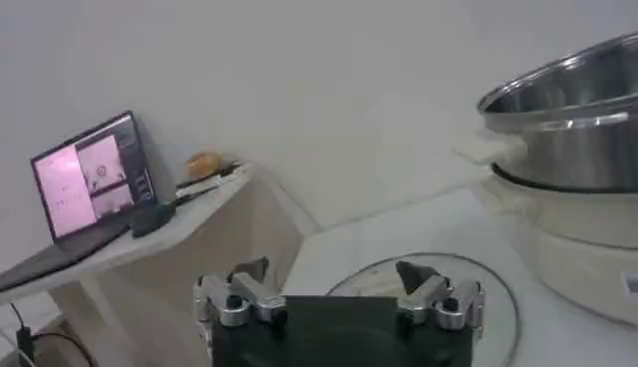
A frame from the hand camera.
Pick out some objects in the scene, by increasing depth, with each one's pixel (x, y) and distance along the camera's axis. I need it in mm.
stainless steel steamer pot: [573, 119]; 252 mm
white electric cooker: [558, 141]; 268 mm
glass pot lid: [498, 343]; 346 mm
black computer mouse: [151, 218]; 576 mm
orange round object: [201, 165]; 722 mm
laptop: [91, 183]; 832 mm
black power adapter: [25, 343]; 892 mm

